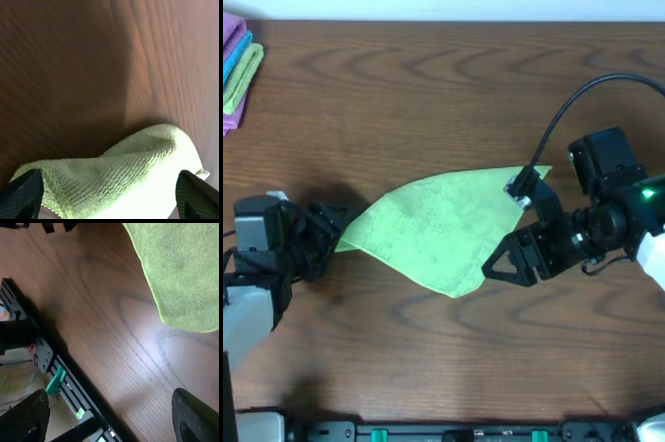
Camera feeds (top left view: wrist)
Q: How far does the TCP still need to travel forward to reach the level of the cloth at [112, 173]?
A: The gripper's remaining advance to be level with the cloth at [112, 173] is 3.1cm.
